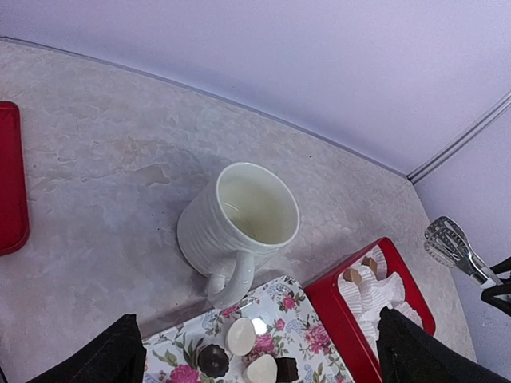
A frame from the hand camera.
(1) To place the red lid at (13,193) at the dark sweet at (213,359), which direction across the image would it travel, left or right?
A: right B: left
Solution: A
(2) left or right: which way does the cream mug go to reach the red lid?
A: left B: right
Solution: A
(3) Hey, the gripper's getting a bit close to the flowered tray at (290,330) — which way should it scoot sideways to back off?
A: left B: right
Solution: A
